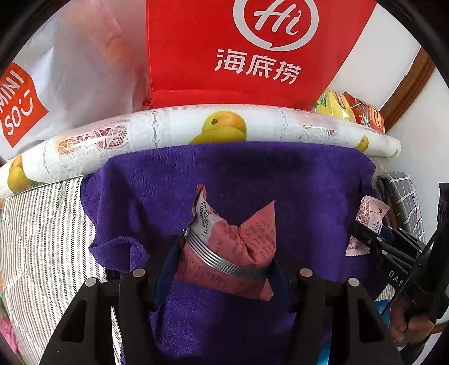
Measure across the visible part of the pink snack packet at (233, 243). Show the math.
Physical span ≈ 5.5 cm
Edge pixels: (183, 232), (275, 253)
Span in pixels = √((275 - 183)² + (253 - 232)²) = 94 px
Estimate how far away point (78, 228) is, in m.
0.128
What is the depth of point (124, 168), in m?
0.130
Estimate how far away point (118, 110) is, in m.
0.150
